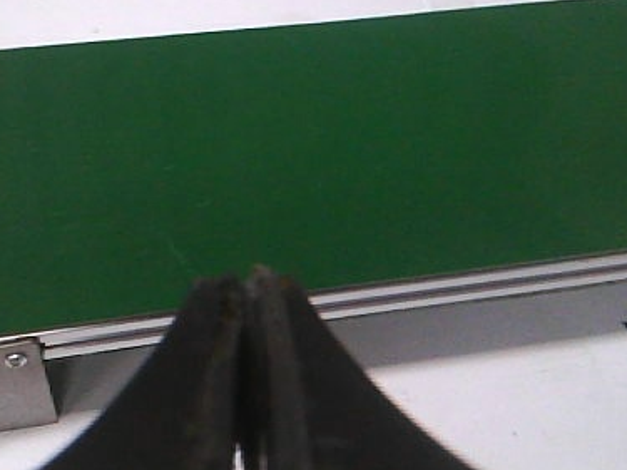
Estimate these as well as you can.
From the lens, pixel (467, 27) is about 41.1 centimetres away.
From the lens, pixel (295, 32) is about 39.4 centimetres away.
From the lens, pixel (525, 340) is about 39.3 centimetres away.
From the lens, pixel (323, 430) is about 7.9 centimetres away.
From the lens, pixel (402, 450) is about 7.7 centimetres away.
